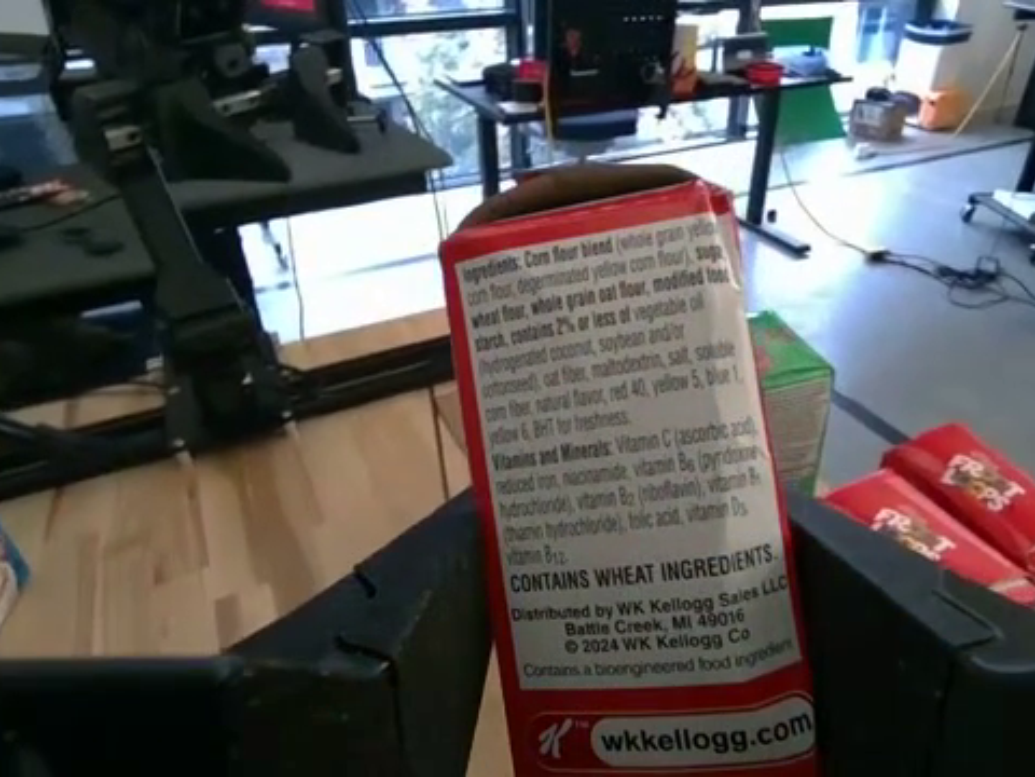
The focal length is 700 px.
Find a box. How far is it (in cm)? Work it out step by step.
Pixel: (652, 713)
Edge pixels: (475, 500), (772, 459)
Size in the image = √((772 − 475)² + (500 − 459)²) = 300 px
Actual size ≈ 3.7 cm
Distance from the camera = focal length × actual size ÷ size in the image = 700 × 3.7 ÷ 300 = 8.6 cm
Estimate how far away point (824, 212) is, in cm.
355.6
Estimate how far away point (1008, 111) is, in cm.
462.7
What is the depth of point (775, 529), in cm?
8.3
